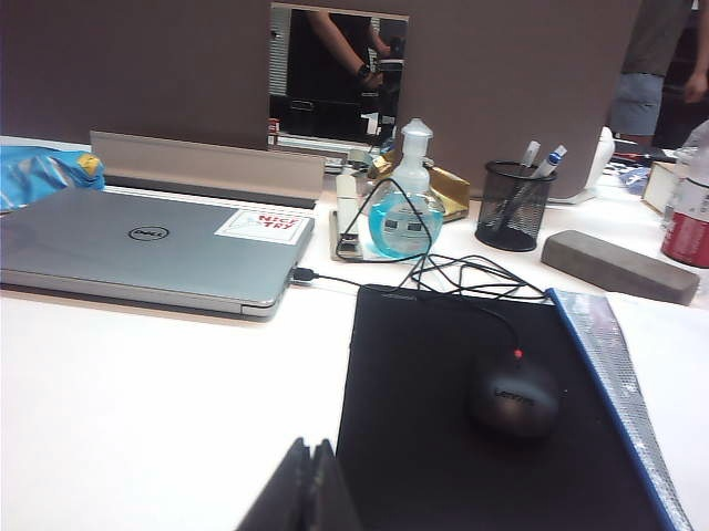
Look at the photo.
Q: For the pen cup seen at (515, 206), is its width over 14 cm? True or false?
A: false
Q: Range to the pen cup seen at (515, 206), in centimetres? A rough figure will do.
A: roughly 66 cm
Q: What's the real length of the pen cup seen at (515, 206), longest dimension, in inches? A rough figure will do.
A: roughly 5 in
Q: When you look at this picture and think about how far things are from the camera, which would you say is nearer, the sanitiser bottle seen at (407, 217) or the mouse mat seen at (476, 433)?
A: the mouse mat
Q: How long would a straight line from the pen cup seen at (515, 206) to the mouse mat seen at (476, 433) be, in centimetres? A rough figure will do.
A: roughly 39 cm
